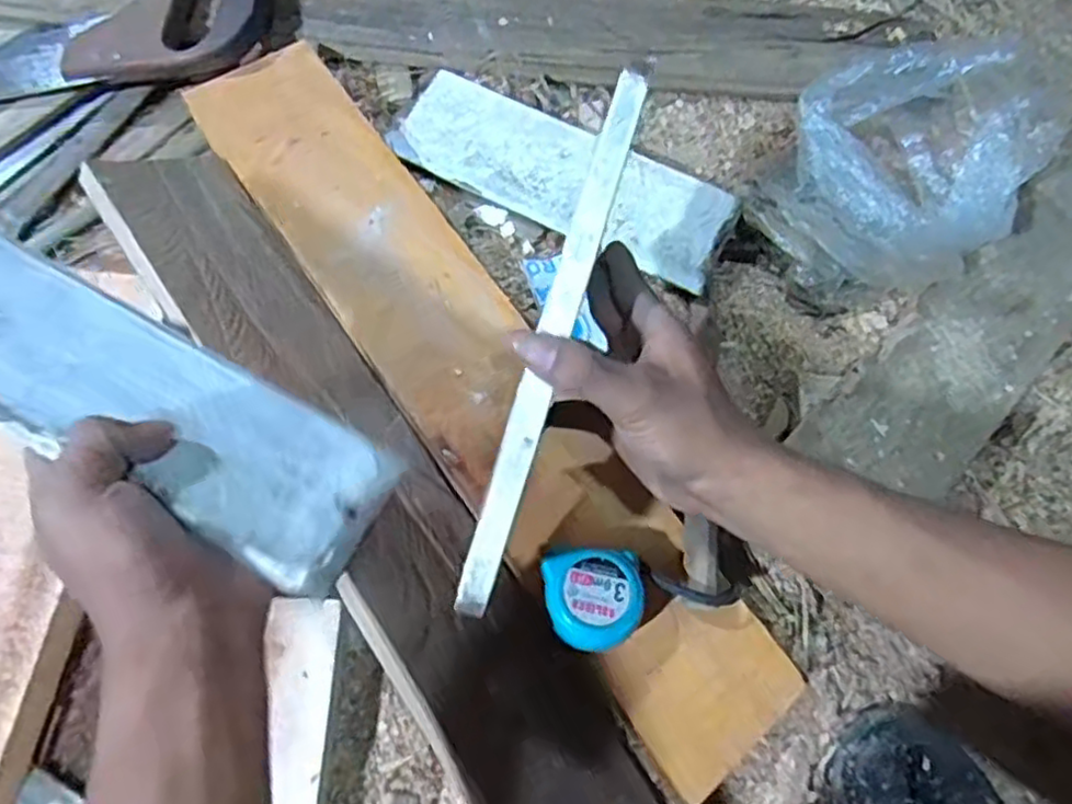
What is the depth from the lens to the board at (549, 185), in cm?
56.1
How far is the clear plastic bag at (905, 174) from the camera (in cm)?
50.5
